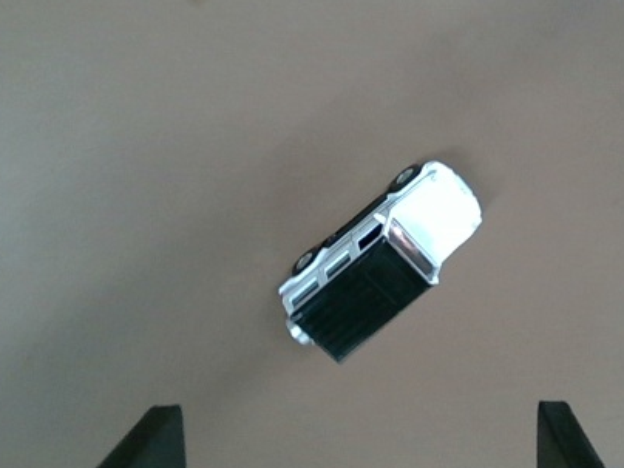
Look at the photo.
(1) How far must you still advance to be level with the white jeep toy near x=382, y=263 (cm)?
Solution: 17.1 cm
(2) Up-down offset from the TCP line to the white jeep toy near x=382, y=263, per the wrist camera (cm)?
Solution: Up by 0.6 cm
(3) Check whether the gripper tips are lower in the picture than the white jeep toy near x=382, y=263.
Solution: Yes
